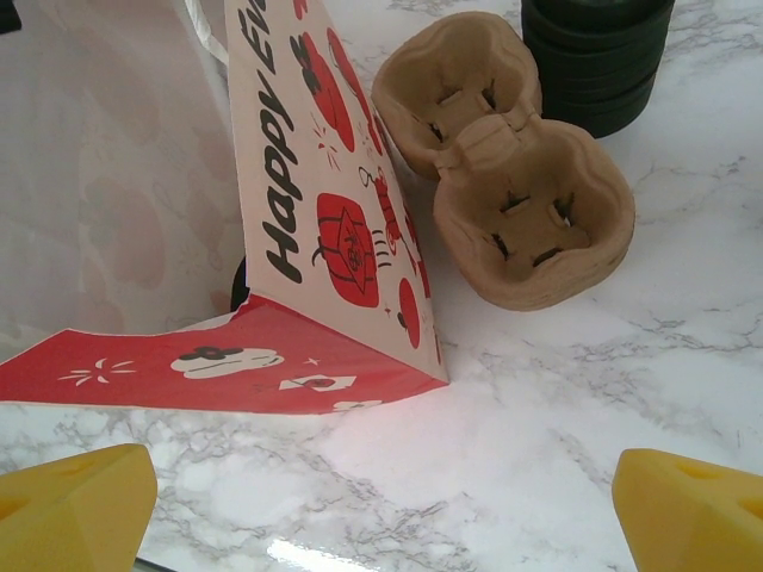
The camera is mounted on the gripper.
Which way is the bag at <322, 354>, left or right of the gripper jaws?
Left
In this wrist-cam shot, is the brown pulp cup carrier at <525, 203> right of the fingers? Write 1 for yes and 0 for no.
1
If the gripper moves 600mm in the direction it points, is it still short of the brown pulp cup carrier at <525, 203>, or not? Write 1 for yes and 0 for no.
0
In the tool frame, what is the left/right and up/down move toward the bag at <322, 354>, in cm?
Left: 2.4cm; down: 2.6cm
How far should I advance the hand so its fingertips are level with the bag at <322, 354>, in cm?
8.4cm
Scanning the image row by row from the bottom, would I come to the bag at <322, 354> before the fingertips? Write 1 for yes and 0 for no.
0
